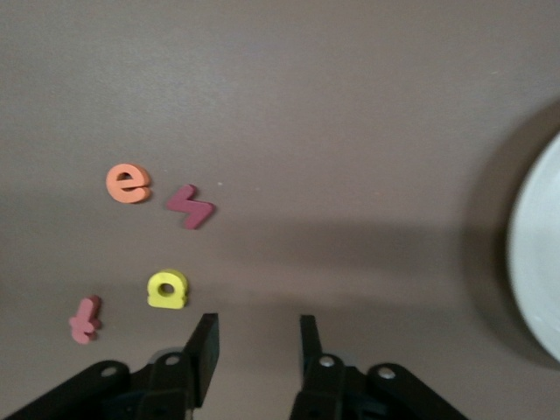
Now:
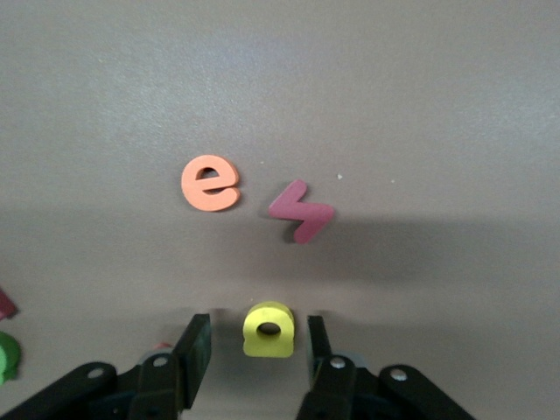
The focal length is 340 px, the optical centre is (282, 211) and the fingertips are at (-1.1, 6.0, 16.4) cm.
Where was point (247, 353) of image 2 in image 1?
[150, 304]
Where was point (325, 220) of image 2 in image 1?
[207, 214]
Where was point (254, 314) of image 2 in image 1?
[156, 277]
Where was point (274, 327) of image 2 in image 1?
[170, 287]
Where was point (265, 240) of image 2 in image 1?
[165, 225]
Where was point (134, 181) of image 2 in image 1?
[74, 178]
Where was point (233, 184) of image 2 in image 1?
[142, 185]
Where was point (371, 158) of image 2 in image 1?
[243, 172]
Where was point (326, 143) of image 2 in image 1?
[211, 159]
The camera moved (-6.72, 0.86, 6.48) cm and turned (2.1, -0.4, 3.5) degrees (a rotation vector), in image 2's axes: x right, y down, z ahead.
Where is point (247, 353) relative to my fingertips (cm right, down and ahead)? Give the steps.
Same point in image 1: (150, 304)
Lens distortion: small
Corrected for the turn = (150, 304) rotated by (-2.1, 0.4, -3.5) degrees = (158, 325)
Disparity in x = 158 - 247 = -89 px
Pixels from centre = 158 - 282 = -124 px
Depth = (focal length * move right - pixels from centre * move ahead) / disparity = (340 * (-6.72) - (-124) * 6.48) / (-89) = (-2284.8 - (-803.52)) / (-89) = -1481.28 / (-89) = 16.6 cm
Right of the camera = (x - centre x) * depth / focal length = (247 - 282) * 16.6 / 340 = -1.7 cm
Down from the camera = (y - centre y) * depth / focal length = (353 - 211) * 16.6 / 340 = 6.9 cm
Offset = (right, down, depth) - fingertips = (-1.7, 6.9, 16.6) - (-1.1, 6.0, 16.4) = (-0.6, 0.9, 0.2) cm
Is that point where the fingertips would close? maybe
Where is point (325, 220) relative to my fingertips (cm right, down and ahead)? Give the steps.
Same point in image 1: (207, 214)
Lens distortion: small
Corrected for the turn = (207, 214) rotated by (-2.1, 0.4, -3.5) degrees = (210, 231)
Disparity in x = 210 - 325 = -115 px
Pixels from centre = 210 - 282 = -72 px
Depth = (focal length * move right - pixels from centre * move ahead) / disparity = (340 * (-6.72) - (-72) * 6.48) / (-115) = (-2284.8 - (-466.56)) / (-115) = -1818.24 / (-115) = 15.8 cm
Right of the camera = (x - centre x) * depth / focal length = (325 - 282) * 15.8 / 340 = 2.0 cm
Down from the camera = (y - centre y) * depth / focal length = (220 - 211) * 15.8 / 340 = 0.4 cm
Offset = (right, down, depth) - fingertips = (2.0, 0.4, 15.8) - (-1.1, 6.0, 16.4) = (3.1, -5.6, -0.6) cm
Is that point where the fingertips would close? no
